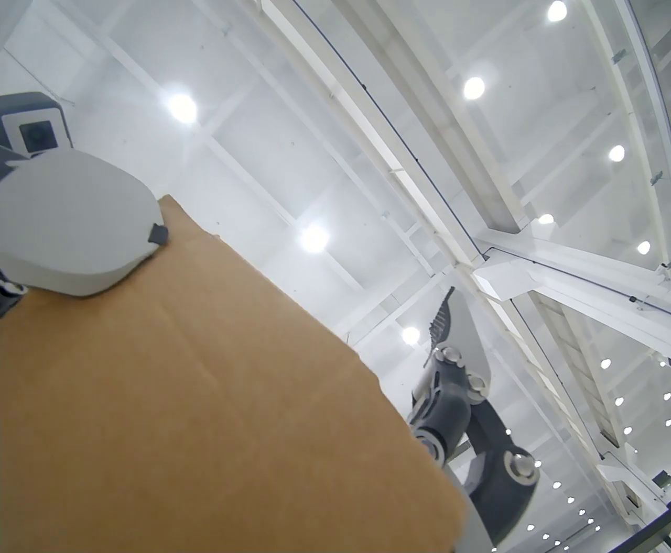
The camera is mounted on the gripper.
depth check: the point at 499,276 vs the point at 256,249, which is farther point at 256,249
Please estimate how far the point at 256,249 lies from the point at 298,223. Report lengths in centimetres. 131
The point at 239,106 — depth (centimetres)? 558
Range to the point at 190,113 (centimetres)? 556
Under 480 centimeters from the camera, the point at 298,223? no
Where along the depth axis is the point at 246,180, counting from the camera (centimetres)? 609
